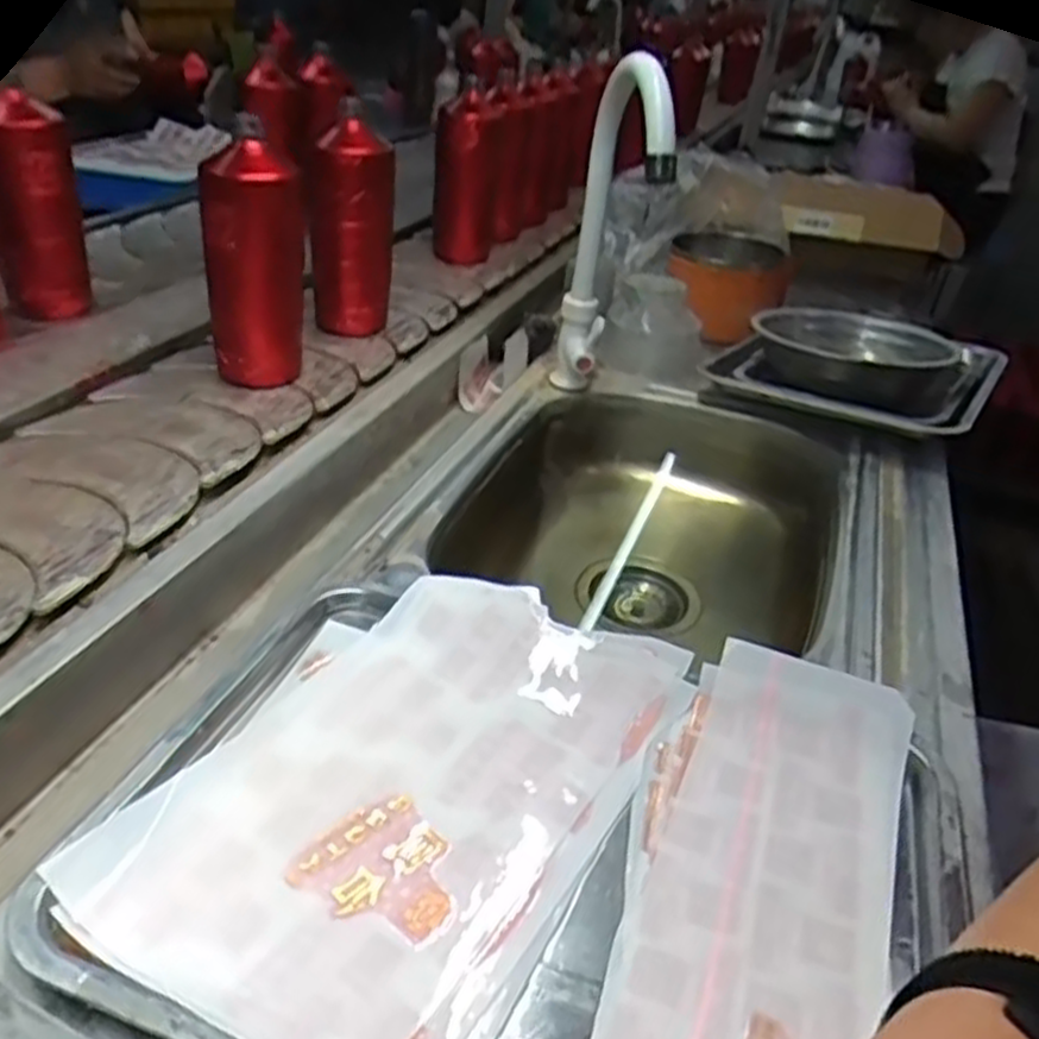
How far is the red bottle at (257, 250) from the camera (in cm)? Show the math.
Edge pixels: (243, 114), (266, 388)
Real span ≈ 22.7 cm
Span in the image = sqrt((266 - 243)^2 + (388 - 114)^2) = 275 px
Focal length ≈ 900 px
Depth = focal length * real span / span in the image = 900 * 22.7 / 275 = 74.3 cm
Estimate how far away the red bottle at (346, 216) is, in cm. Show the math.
Edge pixels: (354, 98), (346, 337)
Real span ≈ 22.6 cm
Span in the image = sqrt((354 - 346)^2 + (337 - 98)^2) = 239 px
Depth = focal length * real span / span in the image = 900 * 22.6 / 239 = 85.1 cm
